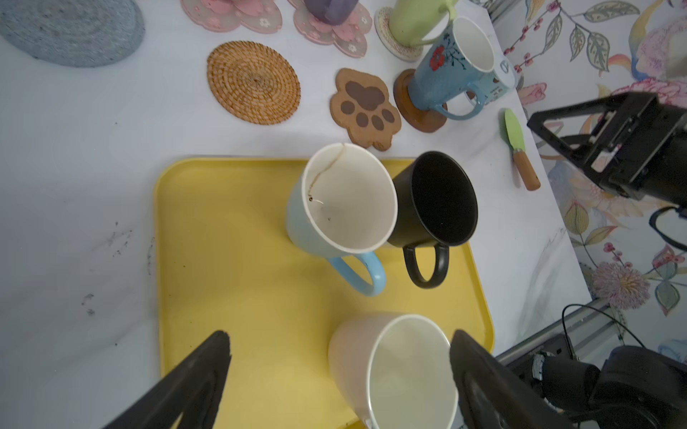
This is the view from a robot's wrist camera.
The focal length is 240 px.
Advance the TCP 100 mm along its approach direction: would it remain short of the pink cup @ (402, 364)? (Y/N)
N
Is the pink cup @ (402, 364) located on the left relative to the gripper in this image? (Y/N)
N
